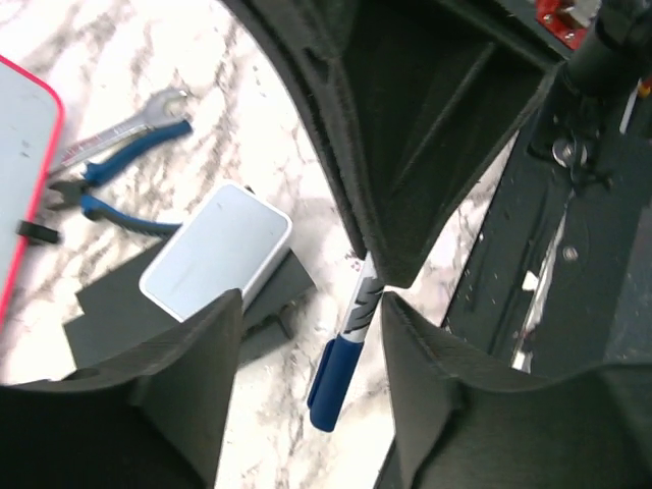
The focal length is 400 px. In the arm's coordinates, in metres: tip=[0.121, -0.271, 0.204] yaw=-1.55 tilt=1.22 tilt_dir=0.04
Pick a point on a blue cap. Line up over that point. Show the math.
Blue cap: at (339, 369)
Spot straight below the gripper: (335, 351)
Gap right in the image ≈ 0.010 m
Gap up in the image ≈ -0.024 m
Image right, in the arm's axes = (cos(yaw), sin(yaw)) = (cos(-1.55), sin(-1.55)) = (0.021, -1.000)
Image up, in the arm's axes = (-sin(yaw), cos(yaw)) = (1.000, 0.021)
Move = gap right × image right + gap up × image up = 0.010 × (0.021, -1.000) + (-0.024) × (1.000, 0.021) = (-0.024, -0.011) m
Goal = tip + move = (0.121, -0.271) + (-0.024, -0.011) = (0.097, -0.282) m
Distance to move = √((-0.024)² + (-0.011)²) = 0.026 m
Lined up to begin with (within 0.02 m)? 0.026 ≥ 0.02, so no
